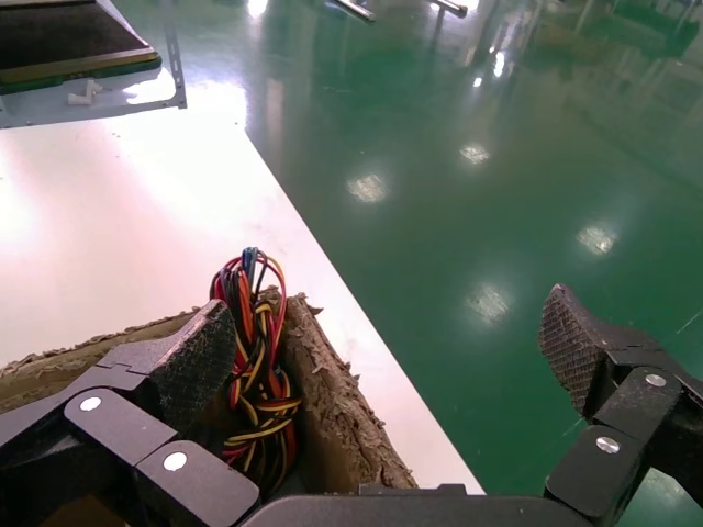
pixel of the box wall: 334,417
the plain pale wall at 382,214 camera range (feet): no plain pale wall visible
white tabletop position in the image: 48,231
